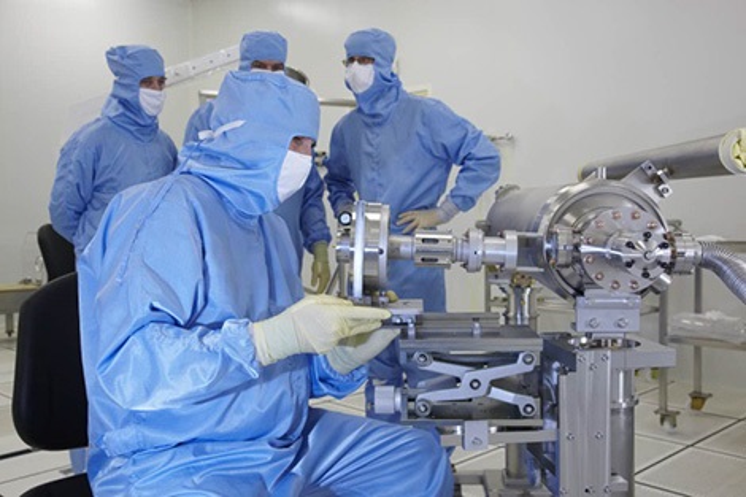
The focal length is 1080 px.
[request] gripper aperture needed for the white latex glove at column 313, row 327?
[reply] roughly 11 cm
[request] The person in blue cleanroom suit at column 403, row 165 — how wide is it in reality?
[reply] Best guess: 53 cm.
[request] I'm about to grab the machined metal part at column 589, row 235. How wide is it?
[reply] I'd say 23 cm.
